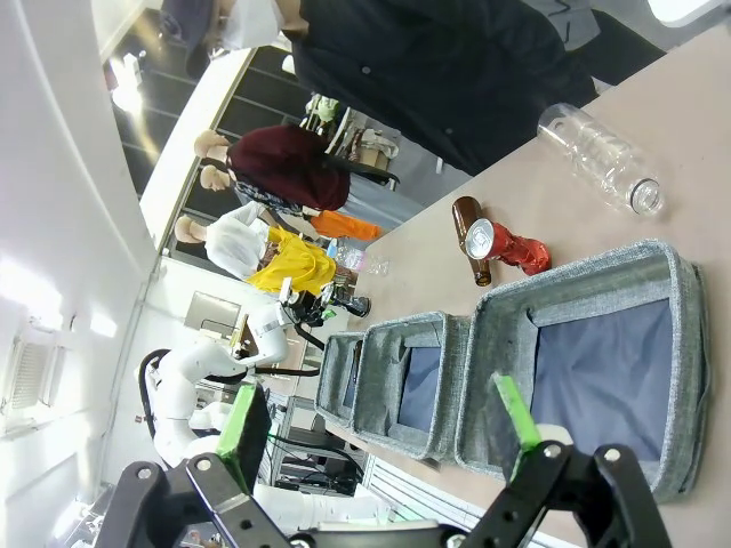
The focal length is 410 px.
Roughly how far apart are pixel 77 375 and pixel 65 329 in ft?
2.42

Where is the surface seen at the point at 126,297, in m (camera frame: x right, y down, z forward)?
(-2.901, 0.180, 4.423)

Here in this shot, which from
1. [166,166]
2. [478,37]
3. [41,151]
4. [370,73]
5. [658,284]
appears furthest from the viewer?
[166,166]

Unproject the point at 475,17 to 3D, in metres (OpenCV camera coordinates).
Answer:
(0.191, -0.462, 0.601)

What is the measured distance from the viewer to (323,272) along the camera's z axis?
2.79 meters

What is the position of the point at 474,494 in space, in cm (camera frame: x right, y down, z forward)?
(15.4, 30.3, 52.4)

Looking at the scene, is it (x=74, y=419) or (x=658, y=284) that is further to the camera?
(x=74, y=419)

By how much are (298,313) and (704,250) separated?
104.2 cm

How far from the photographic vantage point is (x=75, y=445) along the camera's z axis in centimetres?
346.6

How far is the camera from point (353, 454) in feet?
7.85

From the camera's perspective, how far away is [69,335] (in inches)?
116.03

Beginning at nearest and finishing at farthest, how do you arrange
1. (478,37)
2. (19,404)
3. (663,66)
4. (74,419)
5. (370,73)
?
(663,66)
(478,37)
(370,73)
(19,404)
(74,419)

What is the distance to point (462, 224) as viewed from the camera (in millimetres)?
710

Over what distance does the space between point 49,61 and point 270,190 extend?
146.7 centimetres

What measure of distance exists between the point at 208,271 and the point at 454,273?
5.45 m

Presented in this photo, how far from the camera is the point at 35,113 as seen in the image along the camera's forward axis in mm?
1573

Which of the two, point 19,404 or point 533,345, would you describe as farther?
point 19,404

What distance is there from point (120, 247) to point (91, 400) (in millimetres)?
1803

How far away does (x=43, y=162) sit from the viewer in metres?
1.85

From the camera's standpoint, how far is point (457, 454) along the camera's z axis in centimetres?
45.9

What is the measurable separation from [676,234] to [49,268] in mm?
3284

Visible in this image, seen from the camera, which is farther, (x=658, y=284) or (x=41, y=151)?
(x=41, y=151)

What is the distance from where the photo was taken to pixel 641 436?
12.62 inches
